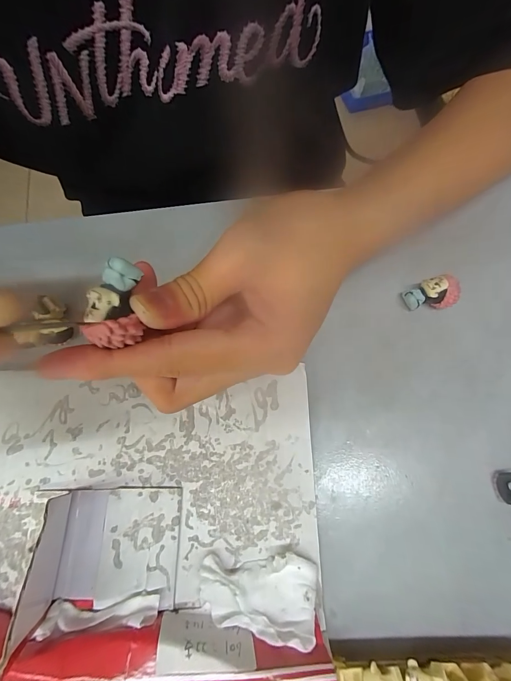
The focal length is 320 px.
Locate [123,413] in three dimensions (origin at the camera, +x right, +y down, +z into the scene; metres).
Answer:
(-0.075, 0.041, 0.183)

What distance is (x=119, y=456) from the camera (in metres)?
0.176

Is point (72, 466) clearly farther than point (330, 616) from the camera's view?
Yes

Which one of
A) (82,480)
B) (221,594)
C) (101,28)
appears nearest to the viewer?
(221,594)

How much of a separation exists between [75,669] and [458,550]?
0.179 m

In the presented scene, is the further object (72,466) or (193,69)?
(193,69)

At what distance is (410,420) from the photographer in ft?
0.596

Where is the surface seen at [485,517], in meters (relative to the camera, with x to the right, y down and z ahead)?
(0.119, 0.091, 0.165)

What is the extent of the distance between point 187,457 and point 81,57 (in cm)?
26.2

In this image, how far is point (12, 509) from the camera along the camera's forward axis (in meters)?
0.168

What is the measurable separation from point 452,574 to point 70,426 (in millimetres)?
215

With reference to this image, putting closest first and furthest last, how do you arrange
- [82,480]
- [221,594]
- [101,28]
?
[221,594] < [82,480] < [101,28]

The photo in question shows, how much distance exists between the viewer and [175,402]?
13.6cm

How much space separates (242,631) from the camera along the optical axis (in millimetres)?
143

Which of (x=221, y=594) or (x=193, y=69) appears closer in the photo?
(x=221, y=594)

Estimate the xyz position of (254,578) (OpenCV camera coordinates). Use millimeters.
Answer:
(0, 114, 154)

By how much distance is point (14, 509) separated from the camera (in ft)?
0.550

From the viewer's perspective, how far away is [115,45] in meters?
0.208

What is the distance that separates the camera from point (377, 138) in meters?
0.475

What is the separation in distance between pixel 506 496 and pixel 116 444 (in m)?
0.207

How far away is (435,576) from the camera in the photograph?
6.36 inches

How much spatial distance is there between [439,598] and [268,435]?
11.3 centimetres

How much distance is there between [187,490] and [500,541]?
0.161 meters
